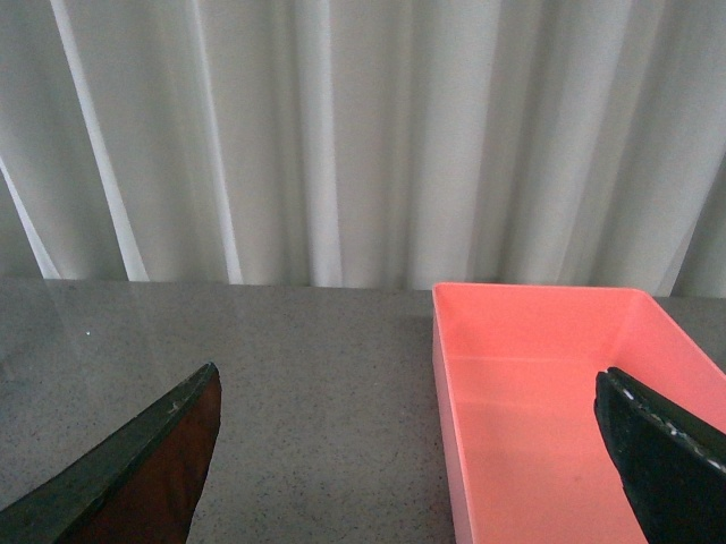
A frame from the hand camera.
(1) In this photo, does the spot at pixel <511, 68> lie less than 40 cm from the point the shot was taken from? True or false?
Solution: False
(2) Calculate the distance from the spot at pixel <185, 152> to the spot at pixel <275, 117>. Measure in centimeters. Answer in a sentence.
Solution: Measured in 3D, the distance from the spot at pixel <185, 152> to the spot at pixel <275, 117> is 15.1 cm.
(3) Say the depth of the spot at pixel <275, 117>. Measure in centimeters. Answer in a sentence.
Solution: From the viewpoint of this photo, the spot at pixel <275, 117> is 62.1 cm away.
(4) How far is the spot at pixel <330, 101> away from the spot at pixel <511, 68> in centimeters? Answer in a sentence.
Solution: Between the spot at pixel <330, 101> and the spot at pixel <511, 68>, the distance is 23.3 cm.
(5) Tell me how far into the scene the spot at pixel <192, 67> sits, measured from the camera. Measure in centimeters. Answer in a sentence.
Solution: The distance between the lens and the spot at pixel <192, 67> is 58.3 cm.
(6) the depth at the spot at pixel <187, 295> in centimeters? Answer in a sentence.
Solution: The distance from the camera to the spot at pixel <187, 295> comes out to 69.1 cm.
(7) Determine whether the spot at pixel <185, 152> or the spot at pixel <613, 316> is closer to the camera. Answer in a sentence.
Solution: Comparing how far the spot at pixel <185, 152> and the spot at pixel <613, 316> are from the camera, the nearer is the spot at pixel <613, 316>.
(8) What's the depth to the spot at pixel <330, 101> in centimeters? Answer in a sentence.
Solution: In camera coordinates, the spot at pixel <330, 101> has a depth of 56.8 cm.
